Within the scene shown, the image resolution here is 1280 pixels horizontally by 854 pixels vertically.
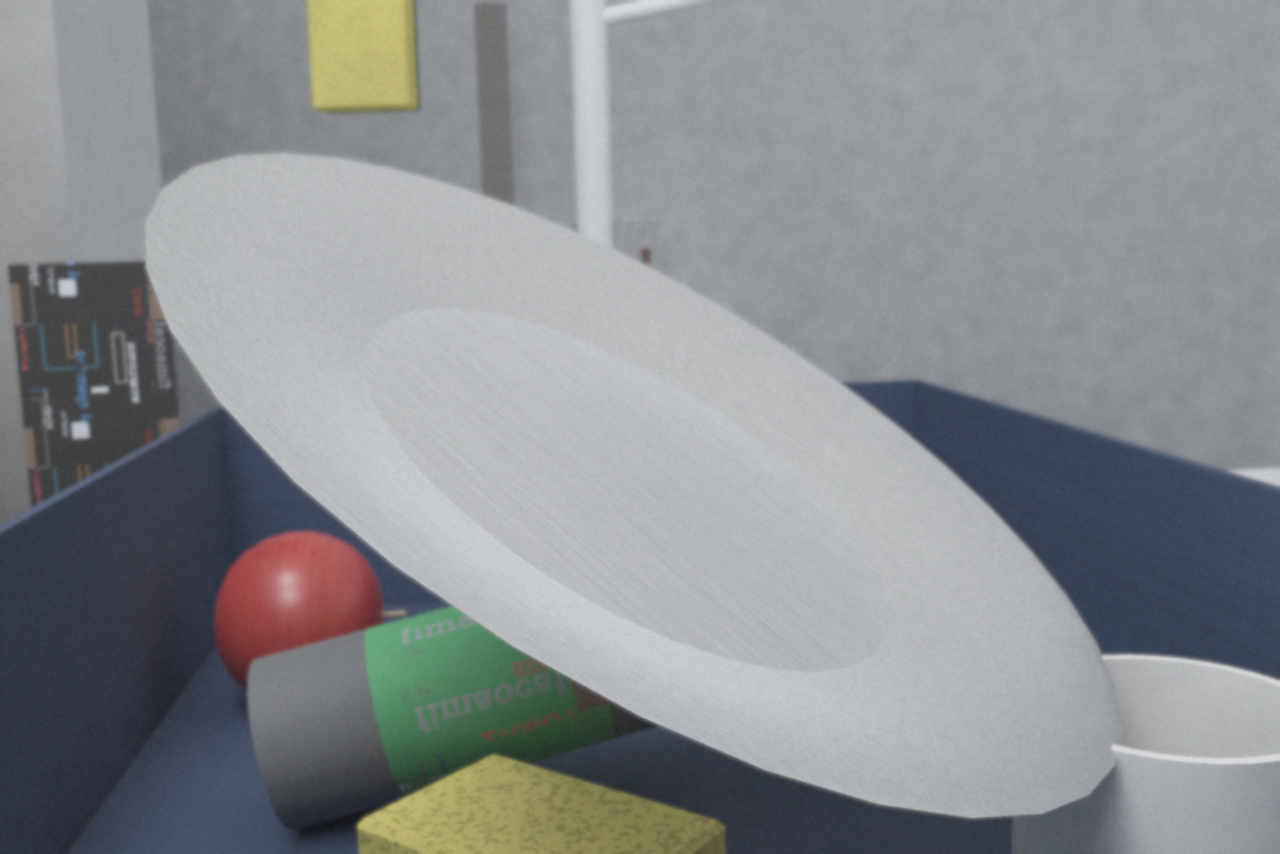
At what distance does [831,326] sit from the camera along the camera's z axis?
3446 mm

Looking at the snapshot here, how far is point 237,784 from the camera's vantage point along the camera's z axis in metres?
0.469

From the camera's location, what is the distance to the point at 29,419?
0.594m

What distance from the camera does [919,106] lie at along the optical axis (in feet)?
10.813

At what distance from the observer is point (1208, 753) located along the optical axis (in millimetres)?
336

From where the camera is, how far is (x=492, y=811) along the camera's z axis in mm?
369

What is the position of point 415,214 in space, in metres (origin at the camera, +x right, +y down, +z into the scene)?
(-0.069, -0.065, 0.378)

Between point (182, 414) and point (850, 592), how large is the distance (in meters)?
4.090

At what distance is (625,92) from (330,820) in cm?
326.9

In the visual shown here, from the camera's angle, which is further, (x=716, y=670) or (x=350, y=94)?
(x=350, y=94)

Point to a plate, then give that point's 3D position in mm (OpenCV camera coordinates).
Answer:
(633, 485), at (-2, 15, 316)

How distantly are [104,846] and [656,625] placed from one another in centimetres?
26.6

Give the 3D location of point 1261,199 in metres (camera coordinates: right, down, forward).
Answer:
(1.554, -0.569, 3.094)

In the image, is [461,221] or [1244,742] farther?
[461,221]

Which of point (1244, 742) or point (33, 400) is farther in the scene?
point (33, 400)

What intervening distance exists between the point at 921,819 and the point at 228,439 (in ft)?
1.416

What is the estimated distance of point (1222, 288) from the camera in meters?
3.148

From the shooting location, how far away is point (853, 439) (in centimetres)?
41.1
